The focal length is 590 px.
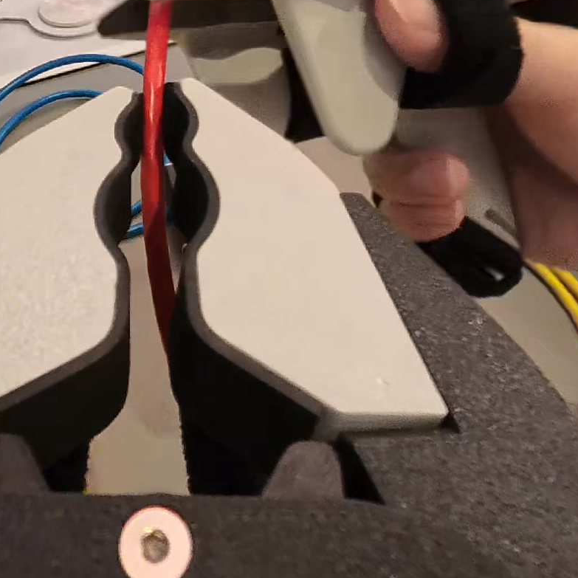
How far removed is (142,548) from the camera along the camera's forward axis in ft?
0.189

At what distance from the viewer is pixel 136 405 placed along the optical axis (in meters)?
0.316

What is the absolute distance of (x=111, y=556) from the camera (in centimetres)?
5.4

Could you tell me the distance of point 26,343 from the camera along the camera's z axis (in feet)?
0.228
